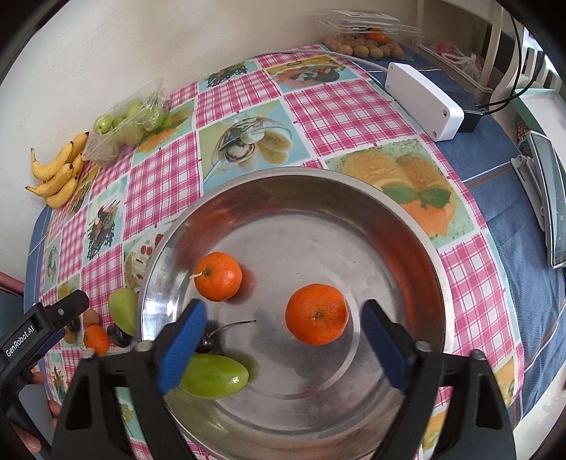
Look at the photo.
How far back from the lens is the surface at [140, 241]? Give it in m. Roughly 0.208m
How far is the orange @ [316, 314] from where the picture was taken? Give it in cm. Roughly 11.8cm
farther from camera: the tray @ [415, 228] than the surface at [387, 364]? Yes
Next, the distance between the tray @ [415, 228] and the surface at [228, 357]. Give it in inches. Roughly 6.3in
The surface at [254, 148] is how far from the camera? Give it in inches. Roughly 8.5in
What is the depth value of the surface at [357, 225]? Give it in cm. Roughly 15.7cm
